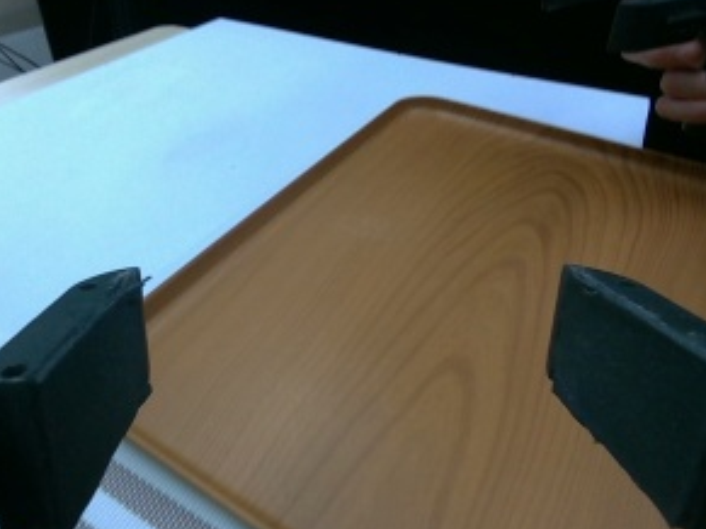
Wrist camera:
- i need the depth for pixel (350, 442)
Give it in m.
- Roughly 0.216m from the viewpoint.
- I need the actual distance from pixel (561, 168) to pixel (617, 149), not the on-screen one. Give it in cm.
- Looks like 5.2cm.
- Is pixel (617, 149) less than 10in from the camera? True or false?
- false
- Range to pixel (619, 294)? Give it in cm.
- Approximately 8.9cm.
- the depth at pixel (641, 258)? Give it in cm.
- Looks like 32.8cm.
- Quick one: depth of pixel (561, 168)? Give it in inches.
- Somewhere near 15.9in.
